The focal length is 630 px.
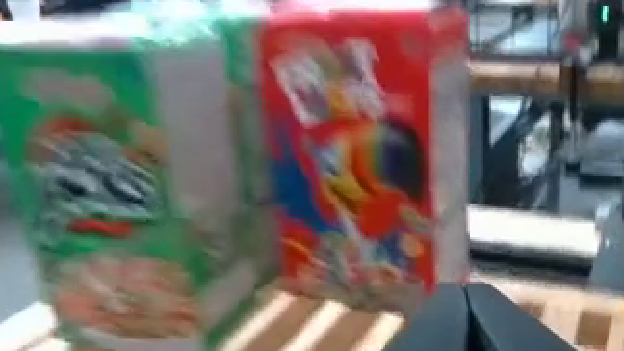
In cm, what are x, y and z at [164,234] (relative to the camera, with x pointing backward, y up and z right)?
(-22.6, -2.1, -5.0)

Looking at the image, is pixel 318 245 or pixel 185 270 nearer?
pixel 185 270

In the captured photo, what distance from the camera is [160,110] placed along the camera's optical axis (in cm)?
21.1

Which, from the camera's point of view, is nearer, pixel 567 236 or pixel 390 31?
pixel 390 31

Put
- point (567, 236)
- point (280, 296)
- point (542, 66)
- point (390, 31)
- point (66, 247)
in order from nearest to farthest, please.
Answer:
point (390, 31) → point (66, 247) → point (280, 296) → point (567, 236) → point (542, 66)

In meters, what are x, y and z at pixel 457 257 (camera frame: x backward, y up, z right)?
(-0.258, -0.035, 0.062)

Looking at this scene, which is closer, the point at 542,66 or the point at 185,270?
the point at 185,270

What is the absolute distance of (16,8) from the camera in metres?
3.54

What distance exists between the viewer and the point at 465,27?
0.23 meters

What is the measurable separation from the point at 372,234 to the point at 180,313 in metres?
0.08

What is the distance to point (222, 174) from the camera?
240mm

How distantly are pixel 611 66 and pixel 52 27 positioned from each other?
1517 mm

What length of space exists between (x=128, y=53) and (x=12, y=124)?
0.06m

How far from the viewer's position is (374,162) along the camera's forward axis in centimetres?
23.8

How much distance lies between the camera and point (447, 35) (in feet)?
0.73

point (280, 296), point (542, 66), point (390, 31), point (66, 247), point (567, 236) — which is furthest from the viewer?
point (542, 66)

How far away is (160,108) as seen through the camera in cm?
21.1

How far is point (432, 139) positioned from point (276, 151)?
0.228ft

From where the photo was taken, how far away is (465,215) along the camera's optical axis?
10.25 inches

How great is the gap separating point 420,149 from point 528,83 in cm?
139.0

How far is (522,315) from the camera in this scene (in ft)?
0.28

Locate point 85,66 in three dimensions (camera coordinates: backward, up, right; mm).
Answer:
(-215, 35, -71)

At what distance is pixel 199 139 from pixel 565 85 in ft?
4.64
